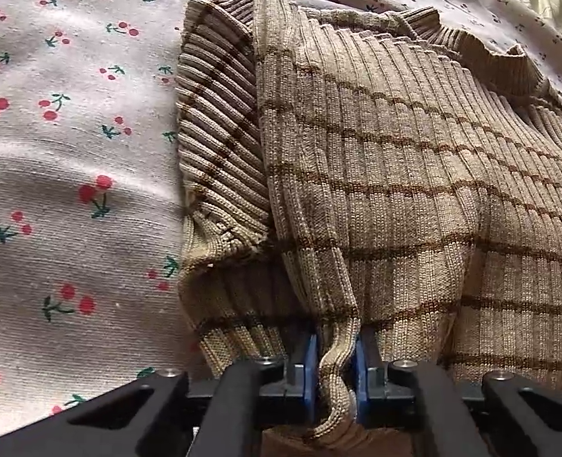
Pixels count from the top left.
For this photo, is pixel column 338, row 296 or pixel column 496, row 21 closer to the camera? Tell me briefly.
Pixel column 338, row 296, by the look of it.
What's the straight distance from pixel column 451, row 165 over to the cherry-print sheet at column 36, row 180? (Unit: cm) No need to be exact. Tell me briefly.
Estimated: 18 cm.
Locate a tan striped sweater and estimate the distance from the camera (cm).
column 430, row 193, 19 cm
